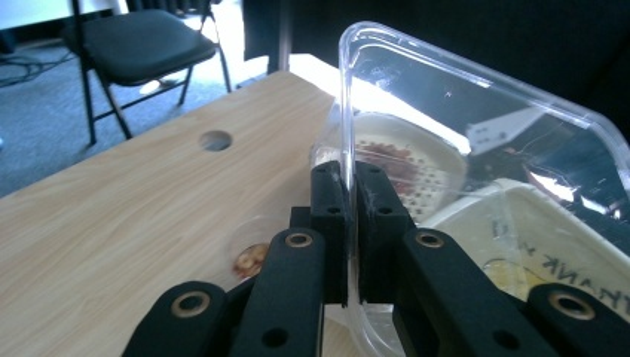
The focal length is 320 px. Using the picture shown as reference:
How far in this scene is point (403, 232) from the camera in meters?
0.080

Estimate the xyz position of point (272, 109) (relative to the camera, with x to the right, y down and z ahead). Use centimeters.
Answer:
(-7.4, -12.1, 56.4)

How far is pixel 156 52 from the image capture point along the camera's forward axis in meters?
0.953

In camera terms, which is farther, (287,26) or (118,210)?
(287,26)

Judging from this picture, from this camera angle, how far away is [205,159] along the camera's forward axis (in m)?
0.461

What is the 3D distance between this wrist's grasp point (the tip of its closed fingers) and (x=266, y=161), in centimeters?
37.2

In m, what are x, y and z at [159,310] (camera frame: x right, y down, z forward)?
(-0.027, 0.022, 0.055)

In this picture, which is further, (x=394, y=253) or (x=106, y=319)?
(x=106, y=319)

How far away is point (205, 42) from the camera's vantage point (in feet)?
3.407

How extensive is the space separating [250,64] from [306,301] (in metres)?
1.890

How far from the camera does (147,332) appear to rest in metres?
0.050

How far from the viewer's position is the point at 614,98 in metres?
0.954

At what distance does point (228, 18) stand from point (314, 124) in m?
2.005

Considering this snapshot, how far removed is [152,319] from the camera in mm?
53

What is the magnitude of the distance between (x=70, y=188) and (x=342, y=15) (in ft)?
4.316

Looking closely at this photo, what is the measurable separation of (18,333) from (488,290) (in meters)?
0.392

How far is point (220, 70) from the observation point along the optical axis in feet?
5.588

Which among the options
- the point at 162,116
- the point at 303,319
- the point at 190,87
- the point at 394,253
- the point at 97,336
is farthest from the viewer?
the point at 190,87

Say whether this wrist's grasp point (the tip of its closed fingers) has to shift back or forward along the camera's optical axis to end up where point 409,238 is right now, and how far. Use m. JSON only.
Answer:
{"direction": "back", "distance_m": 0.038}

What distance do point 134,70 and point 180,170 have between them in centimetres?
62.4

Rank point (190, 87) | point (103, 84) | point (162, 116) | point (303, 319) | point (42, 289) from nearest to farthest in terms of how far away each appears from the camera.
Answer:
point (303, 319) < point (42, 289) < point (103, 84) < point (162, 116) < point (190, 87)

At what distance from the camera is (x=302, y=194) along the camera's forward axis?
440 mm

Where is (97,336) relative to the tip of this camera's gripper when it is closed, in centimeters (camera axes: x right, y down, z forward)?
(-20.8, 13.7, 17.9)

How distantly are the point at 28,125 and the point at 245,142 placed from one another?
4.345ft

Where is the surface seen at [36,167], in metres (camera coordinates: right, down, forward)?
(-1.010, -0.042, 1.159)

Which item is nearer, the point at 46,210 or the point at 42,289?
the point at 42,289

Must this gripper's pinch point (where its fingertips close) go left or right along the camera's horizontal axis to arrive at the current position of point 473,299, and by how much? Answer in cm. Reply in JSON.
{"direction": "right", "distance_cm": 1.8}
